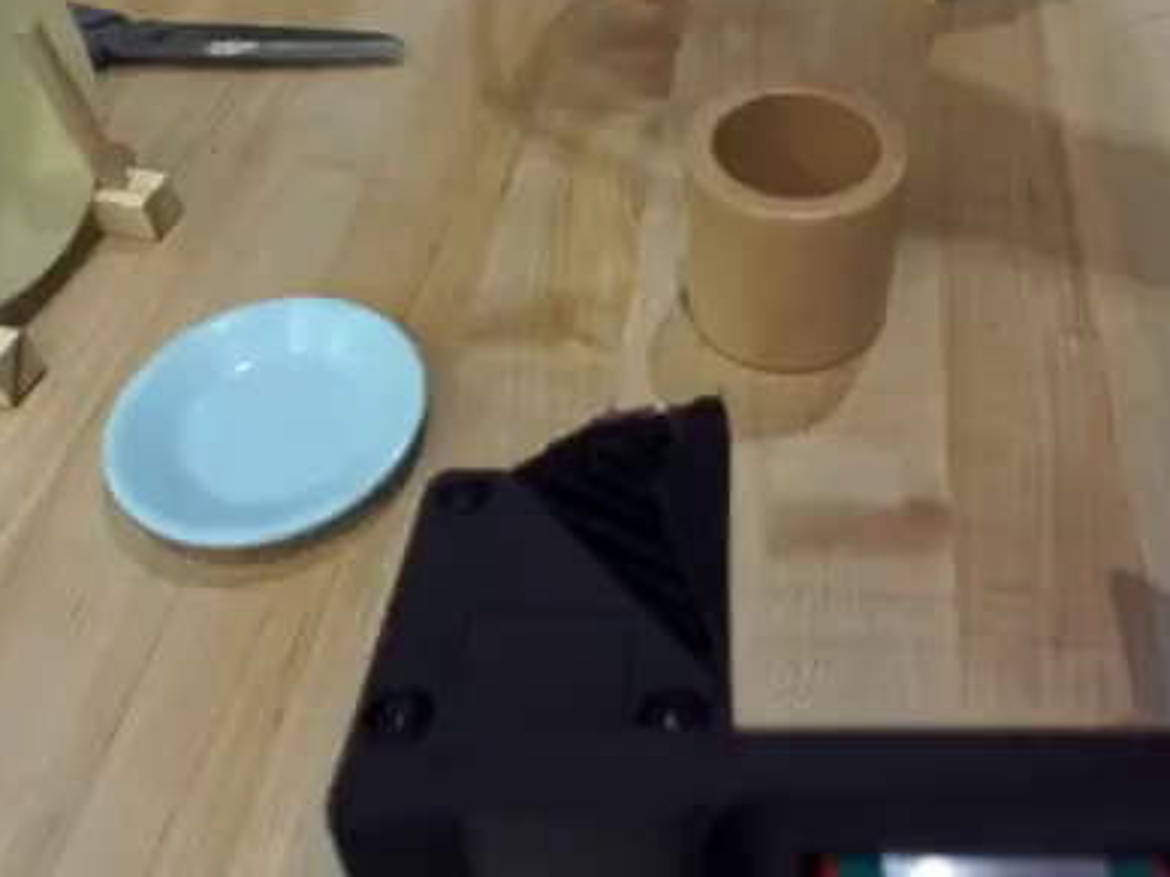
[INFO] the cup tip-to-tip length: 8 centimeters.
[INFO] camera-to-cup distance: 26 centimeters.
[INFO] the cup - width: 5 centimeters.
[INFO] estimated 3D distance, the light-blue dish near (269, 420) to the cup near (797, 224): 15 centimeters.
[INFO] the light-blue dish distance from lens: 28 centimeters.
